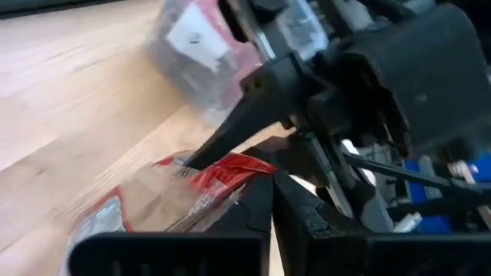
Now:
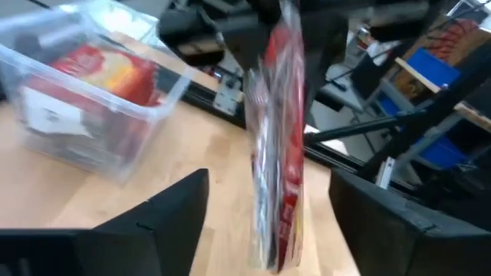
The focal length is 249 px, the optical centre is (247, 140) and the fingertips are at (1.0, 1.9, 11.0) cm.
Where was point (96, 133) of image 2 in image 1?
[222, 74]
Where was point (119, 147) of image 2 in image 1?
[230, 95]
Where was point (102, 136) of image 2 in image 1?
[224, 79]
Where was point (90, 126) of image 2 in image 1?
[224, 66]
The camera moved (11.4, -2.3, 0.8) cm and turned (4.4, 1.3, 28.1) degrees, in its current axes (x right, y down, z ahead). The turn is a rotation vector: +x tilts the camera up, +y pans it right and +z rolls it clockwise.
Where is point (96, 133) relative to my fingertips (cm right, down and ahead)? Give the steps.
Same point in image 1: (222, 74)
Lens distortion: small
Without the rotation = (222, 74) rotated by (-4.4, -1.3, -28.1) degrees = (194, 114)
Shift in x = 194 - 96 = 98 px
Pixels from centre = 194 - 247 = -53 px
Depth = (focal length × move right - pixels from centre × move ahead) / shift = (249 × 11.4 - (-53) × 0.8) / 98 = (2838.6 - (-42.4)) / 98 = 2881 / 98 = 29.4 cm
Right of the camera ≈ -18.0 cm
Down from the camera ≈ -0.8 cm
Offset = (right, down, depth) - fingertips = (-18.0, -0.8, 29.4) - (1.0, 1.9, 11.0) = (-19.0, -2.7, 18.4) cm
Between the fingers? no
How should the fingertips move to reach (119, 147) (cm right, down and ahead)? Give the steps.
Same point in image 1: (230, 95)
Lens distortion: small
Without the rotation = (230, 95) rotated by (-4.4, -1.3, -28.1) degrees = (210, 128)
Shift in x = 210 - 119 = 91 px
Pixels from centre = 210 - 247 = -37 px
Depth = (focal length × move right - pixels from centre × move ahead) / shift = (249 × 11.4 - (-37) × 0.8) / 91 = (2838.6 - (-29.6)) / 91 = 2868.2 / 91 = 31.5 cm
Right of the camera = (x - centre x) × depth / focal length = (119 - 247) × 31.5 / 249 = -16.2 cm
Down from the camera = (y - centre y) × depth / focal length = (147 - 140) × 31.5 / 249 = 0.9 cm
Offset = (right, down, depth) - fingertips = (-16.2, 0.9, 31.5) - (1.0, 1.9, 11.0) = (-17.2, -1.0, 20.5) cm
Between the fingers? no
